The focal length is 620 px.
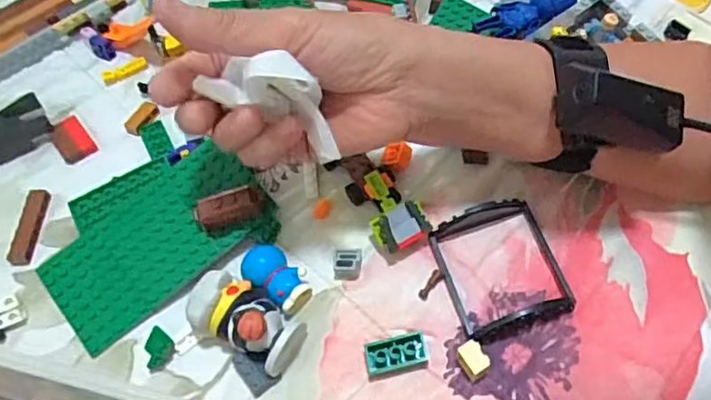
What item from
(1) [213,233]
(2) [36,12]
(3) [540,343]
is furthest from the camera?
(2) [36,12]

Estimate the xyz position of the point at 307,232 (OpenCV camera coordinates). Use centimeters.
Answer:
(-2.8, 1.9, 38.8)

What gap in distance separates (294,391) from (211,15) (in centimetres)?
19.6

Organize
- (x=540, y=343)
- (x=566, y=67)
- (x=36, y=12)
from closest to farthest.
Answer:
1. (x=566, y=67)
2. (x=540, y=343)
3. (x=36, y=12)

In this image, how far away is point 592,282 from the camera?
0.353 metres

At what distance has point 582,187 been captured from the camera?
0.378 m

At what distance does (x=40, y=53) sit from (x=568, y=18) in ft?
1.241

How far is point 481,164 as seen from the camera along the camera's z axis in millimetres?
386

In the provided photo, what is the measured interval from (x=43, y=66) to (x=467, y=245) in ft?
1.076

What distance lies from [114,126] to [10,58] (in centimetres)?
9.3

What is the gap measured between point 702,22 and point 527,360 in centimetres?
28.7

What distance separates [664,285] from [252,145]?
0.809 ft

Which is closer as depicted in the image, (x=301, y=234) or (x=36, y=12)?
(x=301, y=234)

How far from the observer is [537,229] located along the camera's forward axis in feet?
1.203

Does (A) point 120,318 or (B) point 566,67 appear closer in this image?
(B) point 566,67

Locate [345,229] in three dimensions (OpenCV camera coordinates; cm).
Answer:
(-0.5, 1.7, 38.2)

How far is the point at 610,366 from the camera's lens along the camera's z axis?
0.329 meters

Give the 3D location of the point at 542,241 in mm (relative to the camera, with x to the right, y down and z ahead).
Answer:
(113, 25, 365)

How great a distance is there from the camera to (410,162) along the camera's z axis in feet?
1.289

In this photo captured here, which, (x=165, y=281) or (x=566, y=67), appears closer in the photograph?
(x=566, y=67)

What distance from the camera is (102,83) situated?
1.504 ft

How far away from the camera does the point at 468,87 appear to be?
0.304 meters

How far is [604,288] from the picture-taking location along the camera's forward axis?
352 millimetres
